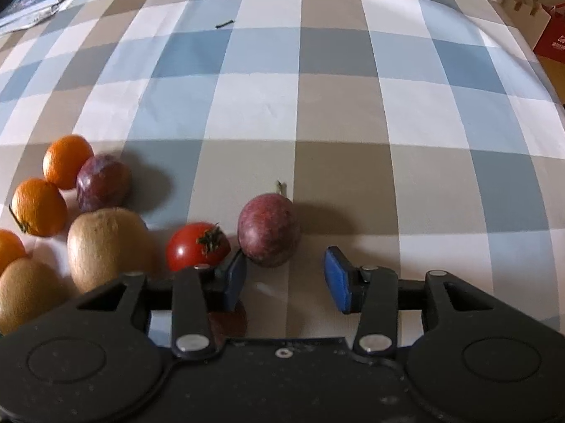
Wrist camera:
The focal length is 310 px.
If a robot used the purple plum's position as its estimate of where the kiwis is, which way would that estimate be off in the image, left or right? right
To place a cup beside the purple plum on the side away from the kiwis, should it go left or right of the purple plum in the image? right
